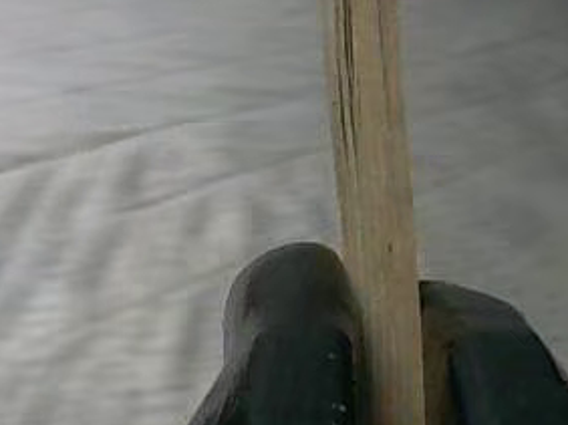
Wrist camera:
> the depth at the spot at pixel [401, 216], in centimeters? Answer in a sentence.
The spot at pixel [401, 216] lies at roughly 8.7 centimeters from the camera.
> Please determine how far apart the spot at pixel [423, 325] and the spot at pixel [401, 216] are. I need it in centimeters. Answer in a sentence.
The Euclidean distance from the spot at pixel [423, 325] to the spot at pixel [401, 216] measures 1.3 centimeters.
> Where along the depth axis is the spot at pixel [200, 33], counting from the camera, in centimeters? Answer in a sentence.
From the viewpoint of this photo, the spot at pixel [200, 33] is 93.4 centimeters away.
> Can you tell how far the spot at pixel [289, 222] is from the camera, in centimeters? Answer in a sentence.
The distance between the lens and the spot at pixel [289, 222] is 61.8 centimeters.
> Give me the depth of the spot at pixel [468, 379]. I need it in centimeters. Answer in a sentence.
The spot at pixel [468, 379] sits 6.7 centimeters from the camera.
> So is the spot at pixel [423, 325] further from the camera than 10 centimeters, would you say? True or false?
false
